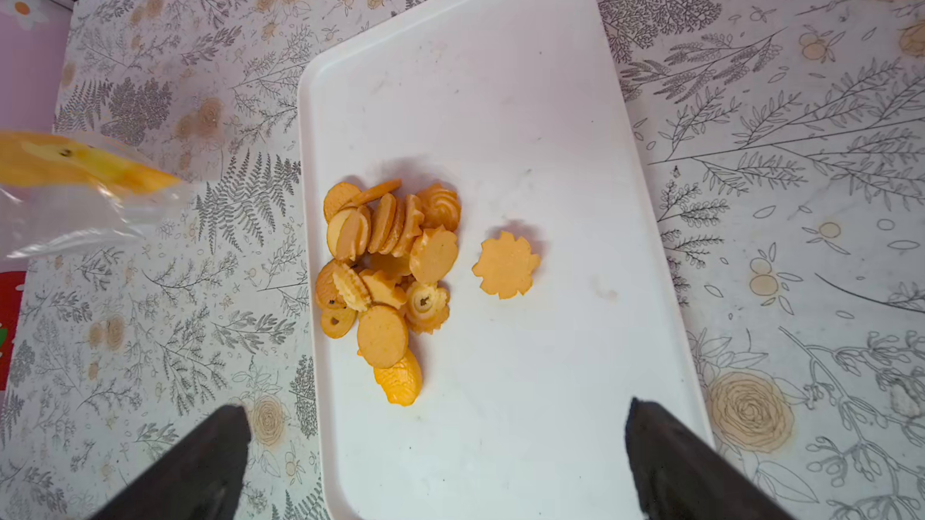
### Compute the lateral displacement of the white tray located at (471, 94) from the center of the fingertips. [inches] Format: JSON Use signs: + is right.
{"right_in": 1.0}

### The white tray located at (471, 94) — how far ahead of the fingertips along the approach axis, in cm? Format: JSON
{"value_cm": 26.1}

